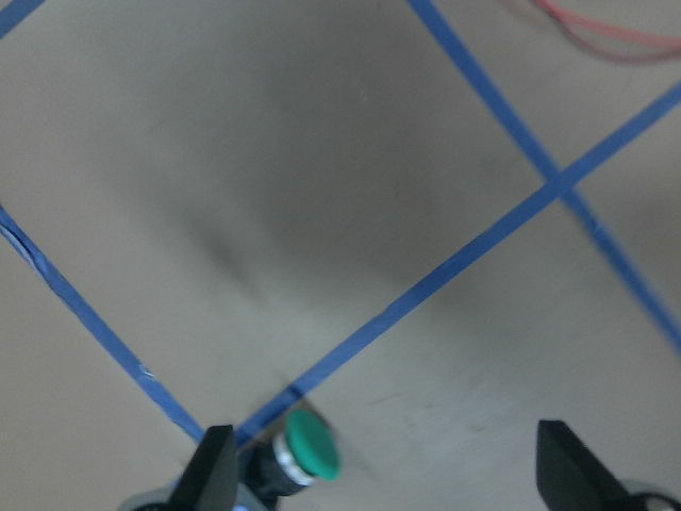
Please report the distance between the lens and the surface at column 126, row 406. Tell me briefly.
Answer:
Roughly 25.4 centimeters from the viewpoint.
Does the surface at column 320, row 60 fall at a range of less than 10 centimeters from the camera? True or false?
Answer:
false
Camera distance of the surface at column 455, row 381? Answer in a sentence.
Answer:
The surface at column 455, row 381 sits about 25.0 centimeters away.
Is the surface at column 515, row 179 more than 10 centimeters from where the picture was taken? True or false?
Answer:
true
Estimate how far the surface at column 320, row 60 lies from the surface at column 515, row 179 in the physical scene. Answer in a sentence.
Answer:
My estimate is 10.8 centimeters.
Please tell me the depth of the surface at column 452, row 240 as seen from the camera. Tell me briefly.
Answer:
Close to 24.1 centimeters.
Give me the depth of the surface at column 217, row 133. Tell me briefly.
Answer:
About 23.5 centimeters.
